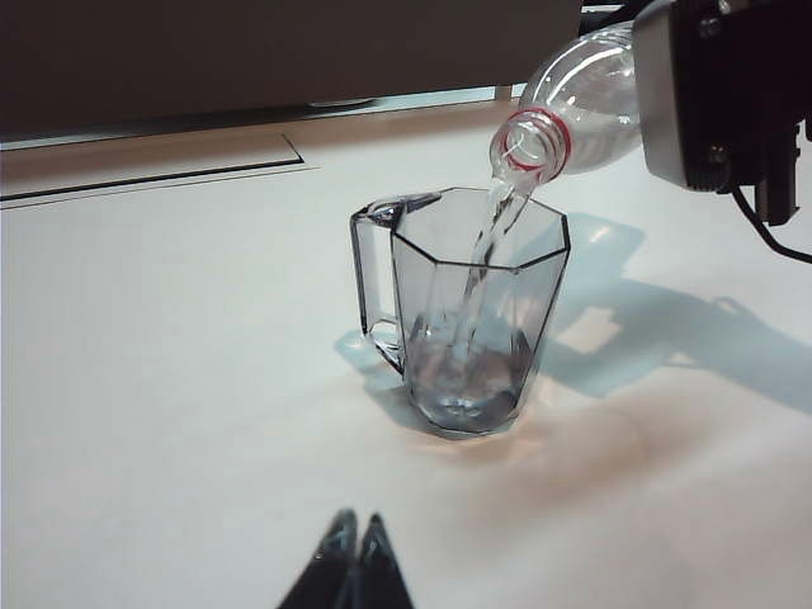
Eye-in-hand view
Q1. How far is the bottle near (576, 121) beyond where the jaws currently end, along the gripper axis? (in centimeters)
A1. 20.3 cm in the pointing direction.

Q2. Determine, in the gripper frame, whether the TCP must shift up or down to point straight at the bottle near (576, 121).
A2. Move the gripper up.

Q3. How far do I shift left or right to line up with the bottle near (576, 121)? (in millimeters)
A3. Estimate: 79 mm right.

